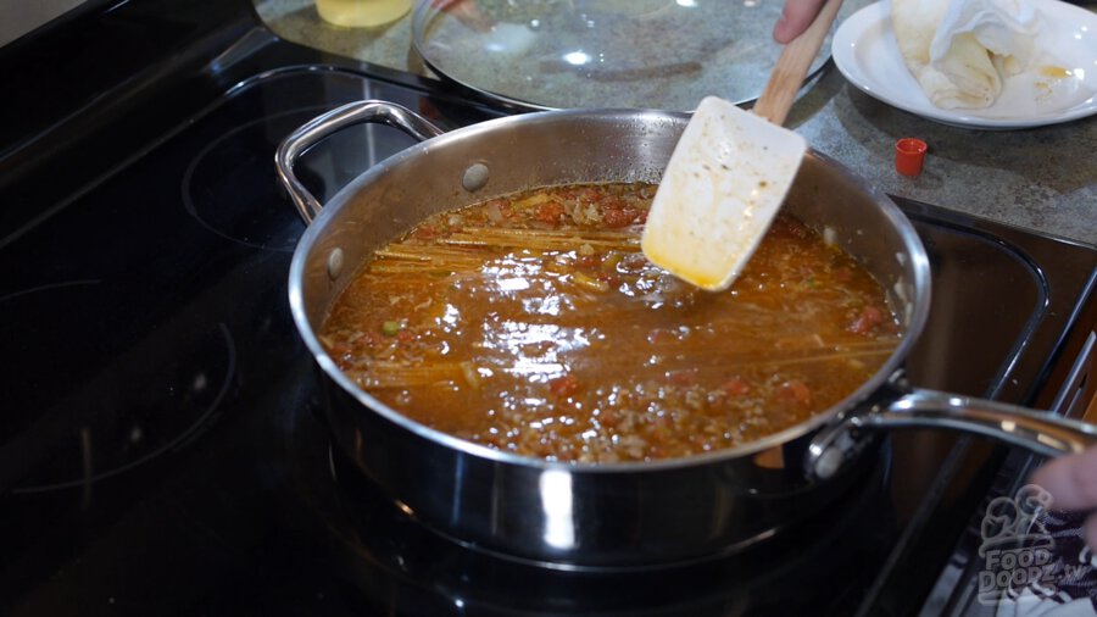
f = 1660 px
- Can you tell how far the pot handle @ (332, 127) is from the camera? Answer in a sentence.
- It's about 84.1 cm away.
